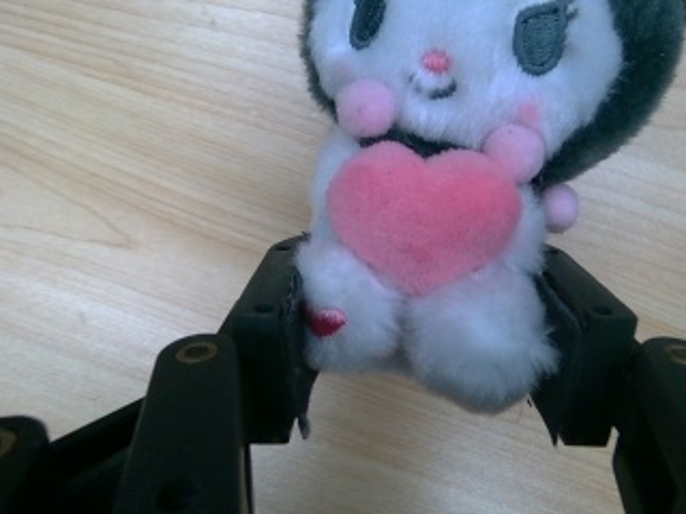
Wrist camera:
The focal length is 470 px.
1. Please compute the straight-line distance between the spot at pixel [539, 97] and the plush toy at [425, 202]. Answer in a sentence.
Taking depth into account, the spot at pixel [539, 97] and the plush toy at [425, 202] are 2.5 centimeters apart.
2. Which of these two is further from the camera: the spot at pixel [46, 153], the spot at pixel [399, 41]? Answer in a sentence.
In this photo, of the spot at pixel [46, 153] and the spot at pixel [399, 41], the more distant one is the spot at pixel [46, 153].
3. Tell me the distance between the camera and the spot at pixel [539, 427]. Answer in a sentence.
Measured from the camera, the spot at pixel [539, 427] is 15.4 centimeters away.
